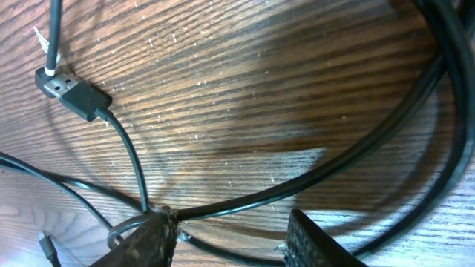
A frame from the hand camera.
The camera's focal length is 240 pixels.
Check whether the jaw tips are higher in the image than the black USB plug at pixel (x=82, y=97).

no

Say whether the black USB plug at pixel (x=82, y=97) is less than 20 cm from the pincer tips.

yes

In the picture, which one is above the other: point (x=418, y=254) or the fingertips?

the fingertips

